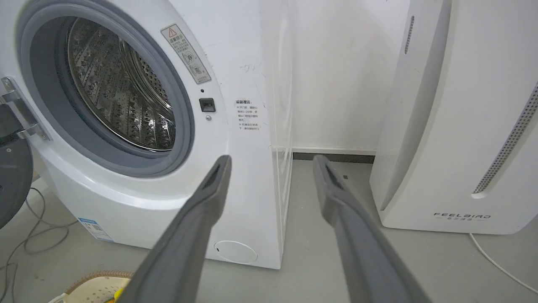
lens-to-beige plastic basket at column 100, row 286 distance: 17.9 inches.
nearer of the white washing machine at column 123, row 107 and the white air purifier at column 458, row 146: The white air purifier.
